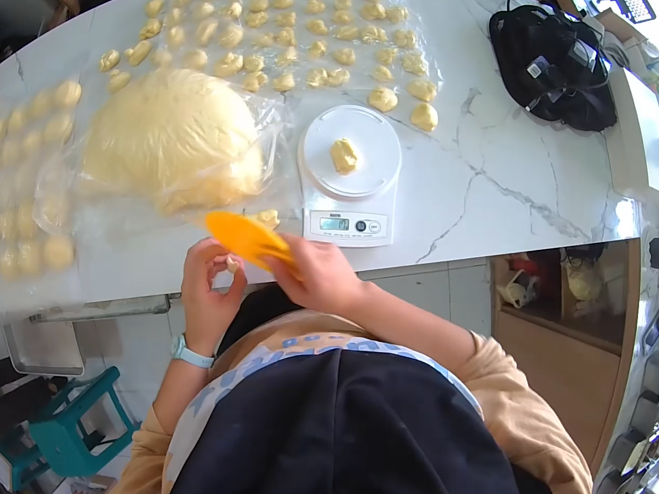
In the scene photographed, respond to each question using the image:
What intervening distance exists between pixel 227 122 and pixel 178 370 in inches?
12.46

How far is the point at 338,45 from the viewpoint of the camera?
433 mm

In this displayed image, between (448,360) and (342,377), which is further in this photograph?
(448,360)

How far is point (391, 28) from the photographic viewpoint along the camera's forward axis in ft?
1.424

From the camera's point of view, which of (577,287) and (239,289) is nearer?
(239,289)

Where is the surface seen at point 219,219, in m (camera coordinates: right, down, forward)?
(-0.105, -0.028, 0.298)

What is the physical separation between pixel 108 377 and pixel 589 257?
1.909m

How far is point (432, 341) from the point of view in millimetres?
340

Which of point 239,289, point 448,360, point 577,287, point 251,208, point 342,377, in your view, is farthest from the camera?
point 577,287

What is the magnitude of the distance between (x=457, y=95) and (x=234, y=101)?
345 mm

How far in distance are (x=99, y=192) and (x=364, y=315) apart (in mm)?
392

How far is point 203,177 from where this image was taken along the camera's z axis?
37.5 cm

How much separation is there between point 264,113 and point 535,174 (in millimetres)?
459

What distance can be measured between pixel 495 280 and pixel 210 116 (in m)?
1.337

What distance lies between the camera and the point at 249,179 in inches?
14.68

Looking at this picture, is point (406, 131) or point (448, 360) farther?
point (406, 131)

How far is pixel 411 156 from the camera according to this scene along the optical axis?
44.9 centimetres

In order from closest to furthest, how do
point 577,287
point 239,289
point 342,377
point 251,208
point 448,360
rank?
point 342,377 → point 448,360 → point 239,289 → point 251,208 → point 577,287

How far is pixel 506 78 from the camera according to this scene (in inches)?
18.05

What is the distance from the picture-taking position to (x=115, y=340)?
1.123 metres

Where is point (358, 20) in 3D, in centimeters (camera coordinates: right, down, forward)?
(5.2, -37.3, 43.2)

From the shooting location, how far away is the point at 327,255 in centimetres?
33.4

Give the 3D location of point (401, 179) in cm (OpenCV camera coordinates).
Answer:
(10.4, -9.9, 45.3)
